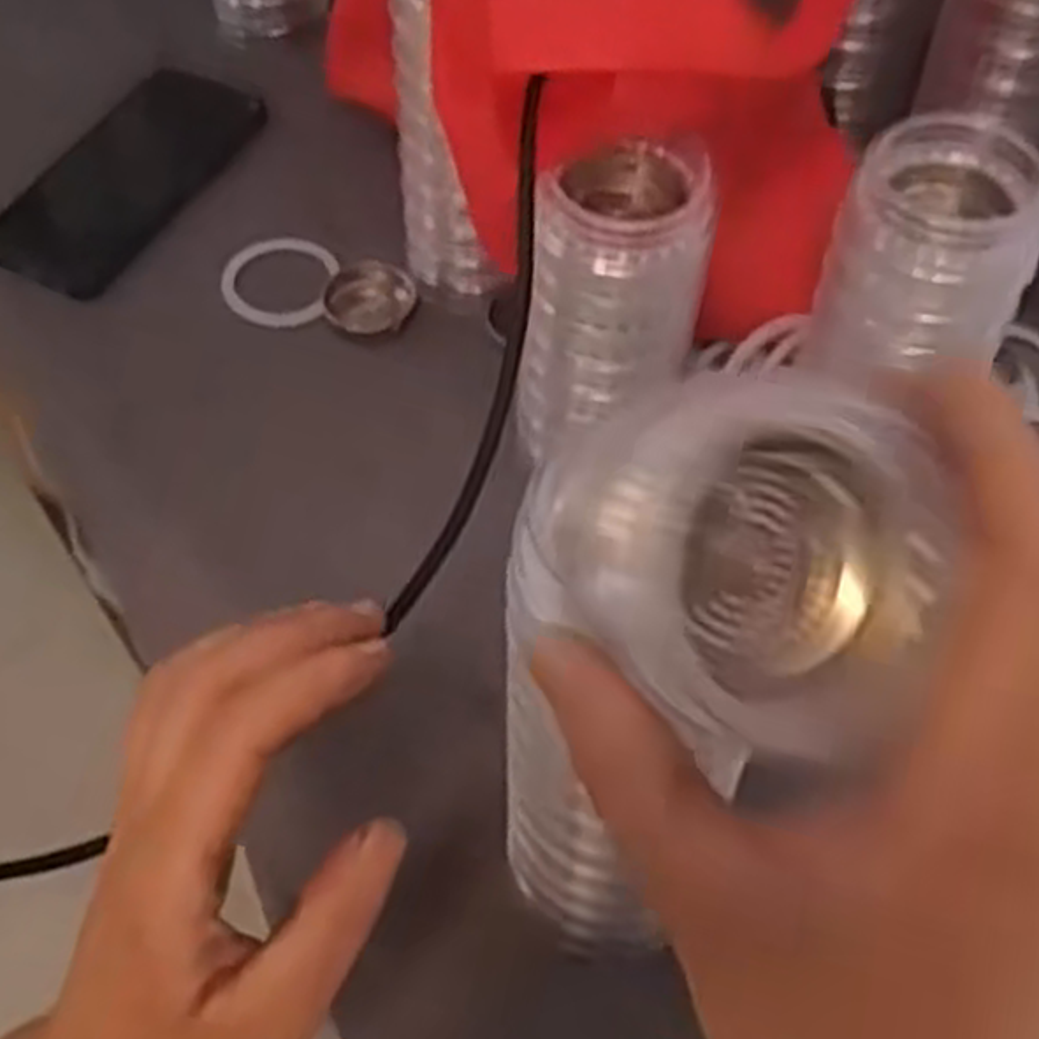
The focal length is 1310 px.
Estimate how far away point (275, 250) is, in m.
0.658
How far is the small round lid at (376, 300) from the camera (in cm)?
64.6
